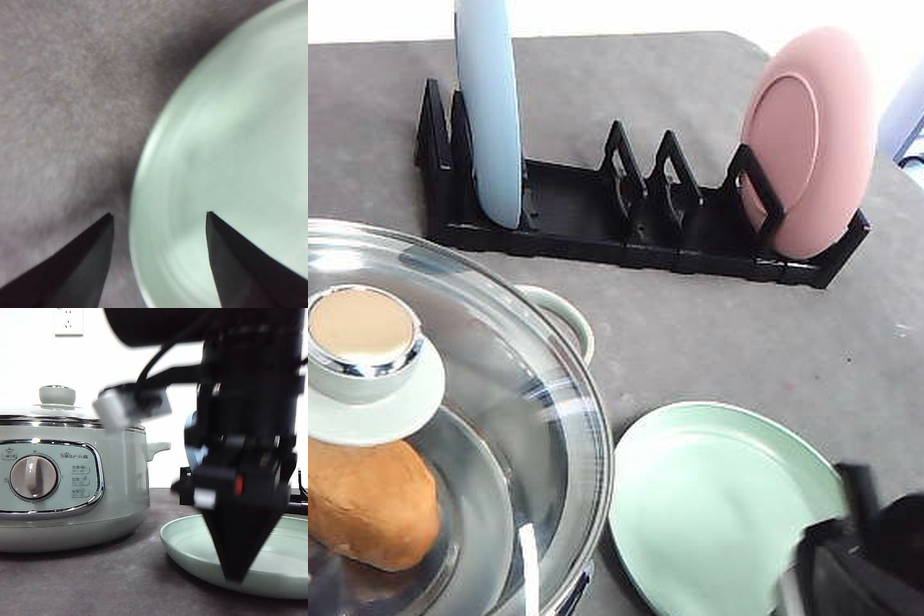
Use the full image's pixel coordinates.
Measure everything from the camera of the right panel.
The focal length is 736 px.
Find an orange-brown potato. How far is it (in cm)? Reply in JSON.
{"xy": [356, 496], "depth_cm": 34.2}
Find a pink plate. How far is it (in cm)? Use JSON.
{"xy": [804, 137], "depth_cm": 65.3}
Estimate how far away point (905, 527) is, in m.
0.310
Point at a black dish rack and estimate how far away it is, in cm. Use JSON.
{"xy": [616, 210], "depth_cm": 70.5}
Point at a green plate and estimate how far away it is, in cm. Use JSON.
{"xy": [724, 521], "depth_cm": 53.2}
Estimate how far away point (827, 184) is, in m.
0.642
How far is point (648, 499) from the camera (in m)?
0.522
